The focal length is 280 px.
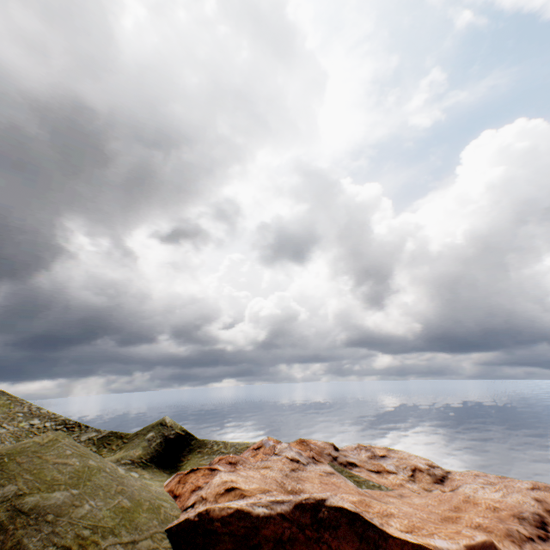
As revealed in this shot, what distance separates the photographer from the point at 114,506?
50.0ft

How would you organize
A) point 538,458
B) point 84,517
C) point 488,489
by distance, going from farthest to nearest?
point 538,458
point 488,489
point 84,517

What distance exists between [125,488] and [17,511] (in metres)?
5.60

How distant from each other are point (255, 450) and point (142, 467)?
39.9ft

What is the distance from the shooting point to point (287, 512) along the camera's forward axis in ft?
54.6

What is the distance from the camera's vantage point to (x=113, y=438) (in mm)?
36719

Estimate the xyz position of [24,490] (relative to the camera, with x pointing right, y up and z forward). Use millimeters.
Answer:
(-12447, -10696, 13664)

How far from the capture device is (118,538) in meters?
13.8

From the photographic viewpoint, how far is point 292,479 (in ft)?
76.4

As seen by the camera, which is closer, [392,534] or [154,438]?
[392,534]

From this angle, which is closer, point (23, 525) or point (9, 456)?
point (23, 525)

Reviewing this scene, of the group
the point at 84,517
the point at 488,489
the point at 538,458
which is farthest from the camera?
the point at 538,458

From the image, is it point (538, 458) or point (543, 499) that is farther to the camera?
point (538, 458)

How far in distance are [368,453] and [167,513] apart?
2915 cm

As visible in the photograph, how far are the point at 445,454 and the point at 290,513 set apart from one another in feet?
272

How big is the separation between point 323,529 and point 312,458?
1480 centimetres

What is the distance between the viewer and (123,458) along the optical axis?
29.7 metres

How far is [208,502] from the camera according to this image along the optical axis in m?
17.8

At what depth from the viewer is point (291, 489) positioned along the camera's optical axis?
72.4 ft

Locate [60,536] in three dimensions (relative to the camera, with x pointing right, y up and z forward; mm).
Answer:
(-9667, -11798, 12398)

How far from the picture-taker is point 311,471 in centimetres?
2642

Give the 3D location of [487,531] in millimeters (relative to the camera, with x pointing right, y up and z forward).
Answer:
(16484, -19881, 21312)

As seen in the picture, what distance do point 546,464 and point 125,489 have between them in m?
96.1
